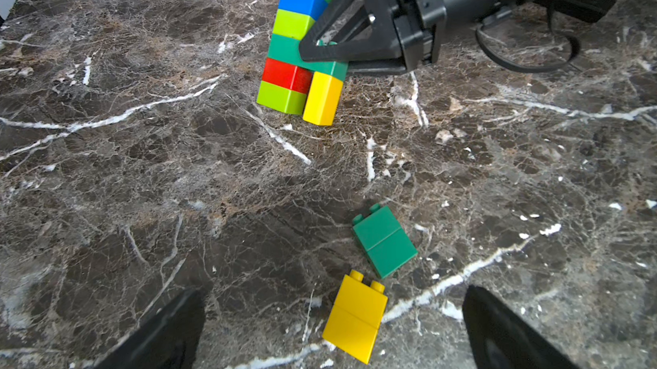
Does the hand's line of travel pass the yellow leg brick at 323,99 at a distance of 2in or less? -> yep
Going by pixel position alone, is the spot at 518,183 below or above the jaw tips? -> above
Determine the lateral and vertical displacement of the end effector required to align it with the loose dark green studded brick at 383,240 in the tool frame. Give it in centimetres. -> 4.0cm to the right, 5.7cm down
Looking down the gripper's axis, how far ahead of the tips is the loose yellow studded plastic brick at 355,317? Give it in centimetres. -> 4.8cm
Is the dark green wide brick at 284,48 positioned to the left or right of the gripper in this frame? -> left
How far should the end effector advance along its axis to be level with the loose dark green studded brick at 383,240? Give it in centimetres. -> 8.3cm
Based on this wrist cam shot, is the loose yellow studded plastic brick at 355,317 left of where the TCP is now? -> nope
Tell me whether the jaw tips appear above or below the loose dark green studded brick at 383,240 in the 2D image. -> below
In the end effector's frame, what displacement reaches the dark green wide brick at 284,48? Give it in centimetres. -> 3.7cm to the left, 5.4cm up, 17.7cm forward
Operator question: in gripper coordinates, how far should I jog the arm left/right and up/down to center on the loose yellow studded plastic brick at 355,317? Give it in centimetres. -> 1.7cm to the right, 8.5cm down
